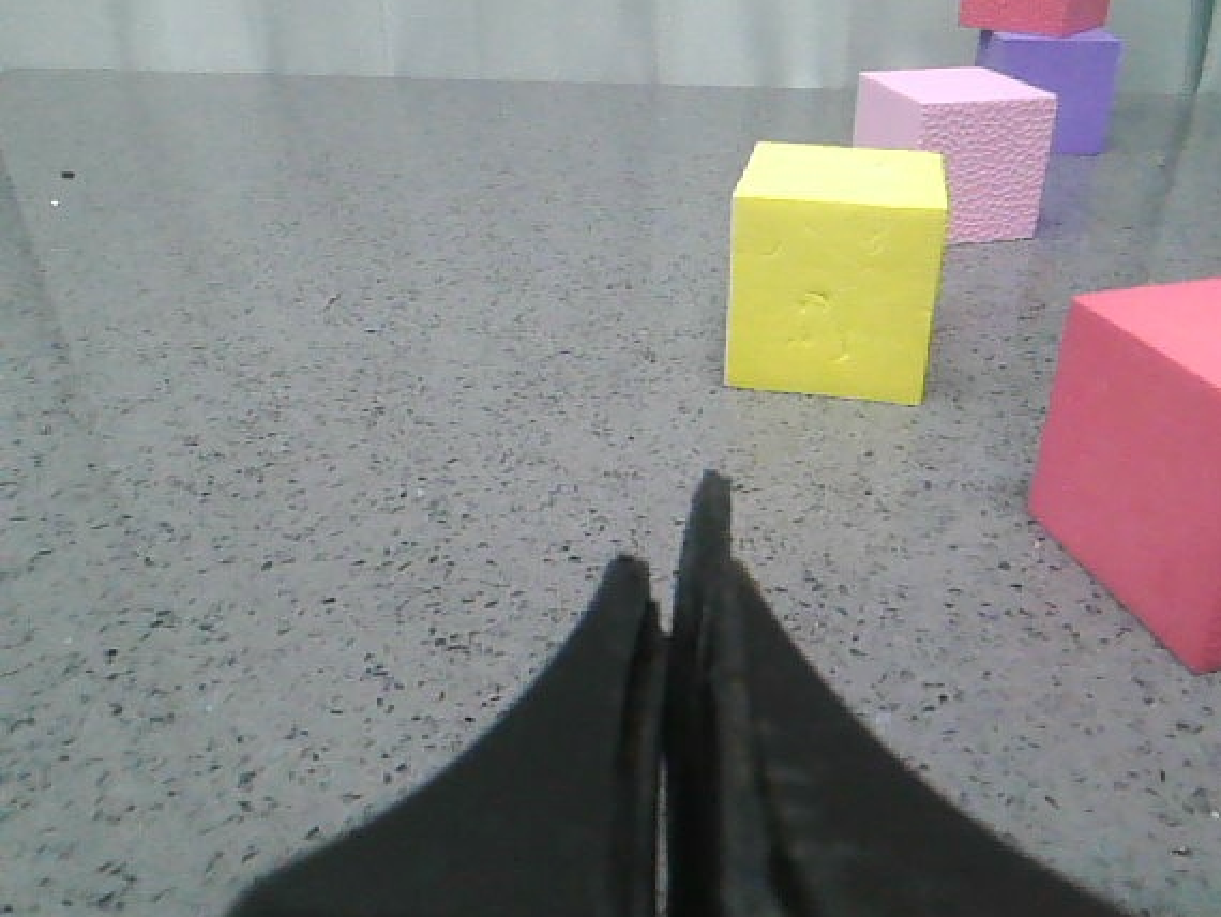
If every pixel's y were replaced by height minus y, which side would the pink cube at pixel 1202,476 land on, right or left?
Right
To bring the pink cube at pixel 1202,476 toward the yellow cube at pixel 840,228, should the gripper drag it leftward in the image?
Yes
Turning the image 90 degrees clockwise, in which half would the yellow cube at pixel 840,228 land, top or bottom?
Bottom
